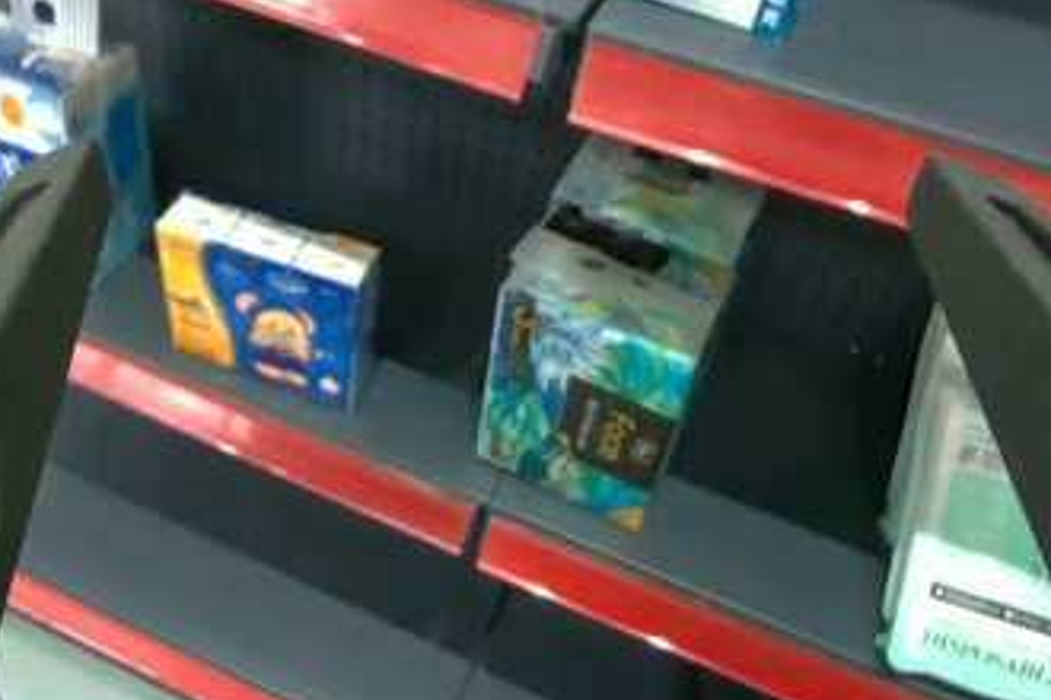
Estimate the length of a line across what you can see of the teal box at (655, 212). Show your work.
Physical span ≈ 13.2 cm
Edges: (563, 178), (742, 245)
Span in the image = √((742 - 563)² + (245 - 178)²) = 191 px
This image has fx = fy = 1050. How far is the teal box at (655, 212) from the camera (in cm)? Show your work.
Depth = focal length × physical span / span in the image = 1050 × 13.2 / 191 = 72.6 cm
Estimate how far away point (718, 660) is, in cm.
72.4
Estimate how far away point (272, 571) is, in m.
1.100
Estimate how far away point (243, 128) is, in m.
1.048
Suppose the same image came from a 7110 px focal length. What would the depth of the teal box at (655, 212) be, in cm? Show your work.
Depth = focal length × physical span / span in the image = 7110 × 13.2 / 191 = 491.4 cm
